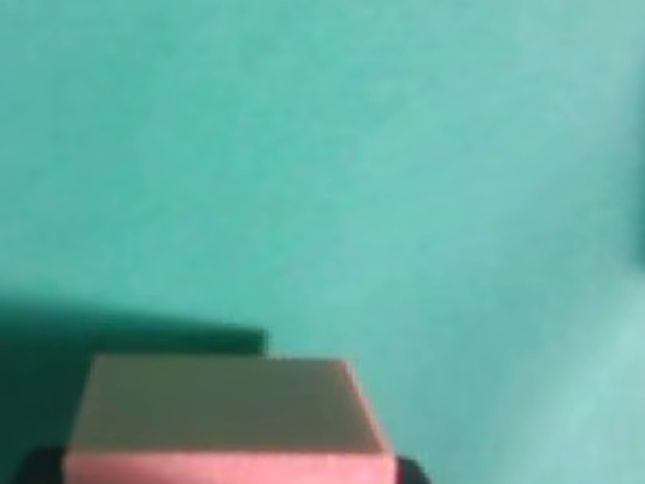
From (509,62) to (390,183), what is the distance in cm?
2.0

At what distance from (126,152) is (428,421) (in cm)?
5.2

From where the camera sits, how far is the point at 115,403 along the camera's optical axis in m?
0.108

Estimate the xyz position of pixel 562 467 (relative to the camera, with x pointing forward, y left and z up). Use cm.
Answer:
(14.7, -3.1, -3.0)

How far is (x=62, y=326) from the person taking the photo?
13.3cm

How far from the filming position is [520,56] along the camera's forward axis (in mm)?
133

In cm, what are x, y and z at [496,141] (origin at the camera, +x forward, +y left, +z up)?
(13.5, -2.1, 1.2)

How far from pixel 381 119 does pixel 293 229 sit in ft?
0.057

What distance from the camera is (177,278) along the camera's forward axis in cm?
13.3

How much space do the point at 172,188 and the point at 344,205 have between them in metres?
0.021

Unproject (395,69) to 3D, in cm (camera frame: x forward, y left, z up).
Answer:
(13.1, -0.9, 2.1)

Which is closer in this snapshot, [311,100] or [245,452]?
[245,452]

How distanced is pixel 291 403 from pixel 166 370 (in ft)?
0.056

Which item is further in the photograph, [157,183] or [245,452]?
[157,183]

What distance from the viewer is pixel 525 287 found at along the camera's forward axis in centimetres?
14.0

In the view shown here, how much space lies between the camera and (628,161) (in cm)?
13.8

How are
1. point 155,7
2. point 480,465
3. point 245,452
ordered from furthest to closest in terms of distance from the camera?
point 480,465 → point 155,7 → point 245,452

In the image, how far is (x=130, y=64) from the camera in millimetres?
126

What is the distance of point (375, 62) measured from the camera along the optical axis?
13.0 cm

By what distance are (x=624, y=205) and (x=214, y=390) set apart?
0.059 metres

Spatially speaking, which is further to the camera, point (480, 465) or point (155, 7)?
point (480, 465)

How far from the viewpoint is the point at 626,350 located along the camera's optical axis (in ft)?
0.474

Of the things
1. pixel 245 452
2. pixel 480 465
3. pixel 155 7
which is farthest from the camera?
pixel 480 465
